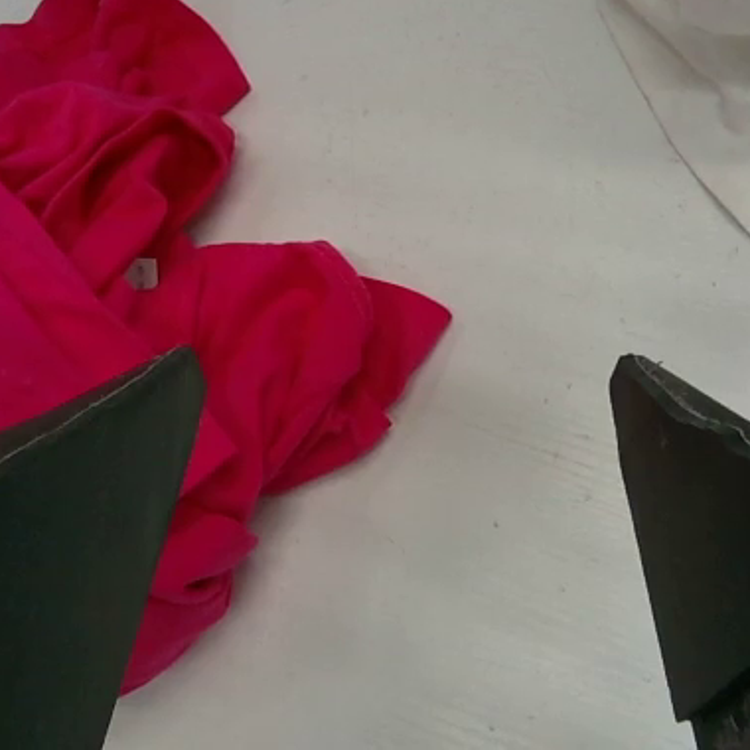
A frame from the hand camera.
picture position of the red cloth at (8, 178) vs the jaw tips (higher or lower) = higher
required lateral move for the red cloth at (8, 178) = left
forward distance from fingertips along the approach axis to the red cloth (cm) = 13
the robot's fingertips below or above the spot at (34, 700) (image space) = above
